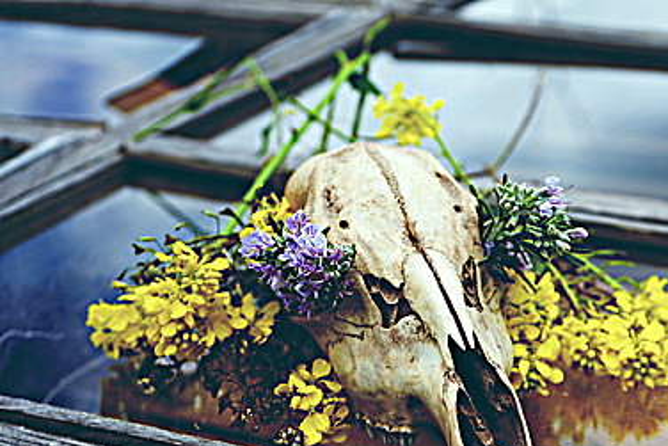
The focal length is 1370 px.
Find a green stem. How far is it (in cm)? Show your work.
Location: (294, 141)
Opposite edges: (222, 231), (361, 54)
Apparent span = sqrt((361 - 222)**2 + (231 - 54)**2) = 225 px
Real span ~ 11.9 cm
Depth = focal length * real span / apparent span = 1370 * 11.9 / 225 = 72.5 cm
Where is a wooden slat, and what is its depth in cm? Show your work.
Location: (276, 64)
Opposite edges: (127, 139), (382, 15)
Apparent span = sqrt((382 - 127)**2 + (139 - 15)**2) = 284 px
Real span ~ 20.4 cm
Depth = focal length * real span / apparent span = 1370 * 20.4 / 284 = 98.4 cm
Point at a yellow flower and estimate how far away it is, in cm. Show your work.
Location: (178, 310)
Opposite edges: (87, 324), (276, 302)
Apparent span = sqrt((276 - 87)**2 + (324 - 302)**2) = 190 px
Real span ~ 8.5 cm
Depth = focal length * real span / apparent span = 1370 * 8.5 / 190 = 61.3 cm
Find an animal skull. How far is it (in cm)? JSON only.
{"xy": [418, 308], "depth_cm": 57.6}
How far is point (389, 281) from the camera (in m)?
0.584
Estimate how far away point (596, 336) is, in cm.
63.5
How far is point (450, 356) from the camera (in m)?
0.568
